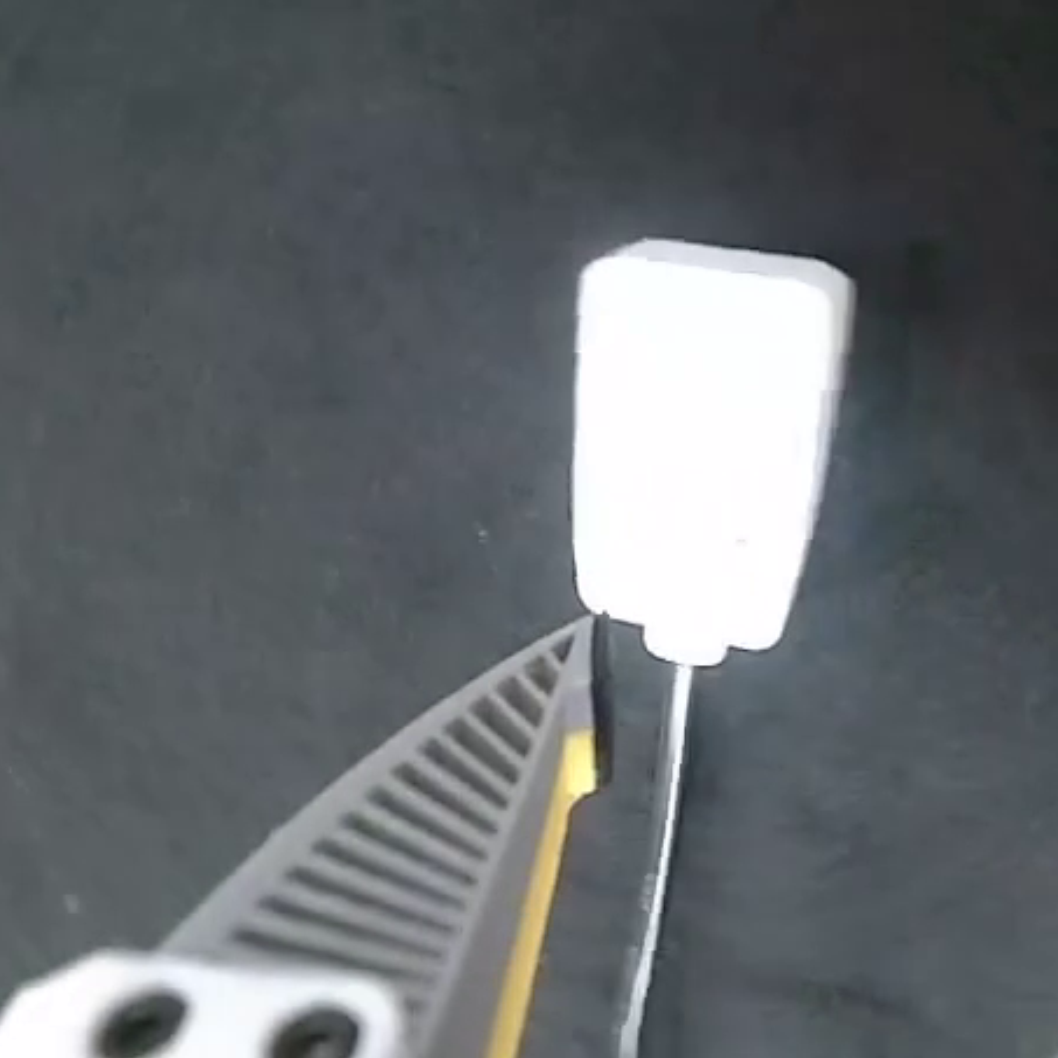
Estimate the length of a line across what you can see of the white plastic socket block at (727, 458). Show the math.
Actual size ≈ 3.3 cm
Opposite edges: (574, 439), (822, 470)
Size in the image = sqrt((822 - 574)^2 + (470 - 439)^2) = 250 px
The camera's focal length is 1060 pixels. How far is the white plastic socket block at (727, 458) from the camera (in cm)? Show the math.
Depth = focal length * actual size / size in the image = 1060 * 3.3 / 250 = 14.0 cm
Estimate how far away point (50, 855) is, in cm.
22.0
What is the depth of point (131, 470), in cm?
18.6
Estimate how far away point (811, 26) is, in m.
0.136
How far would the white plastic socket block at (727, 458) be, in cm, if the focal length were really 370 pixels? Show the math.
Depth = focal length * actual size / size in the image = 370 * 3.3 / 250 = 4.9 cm
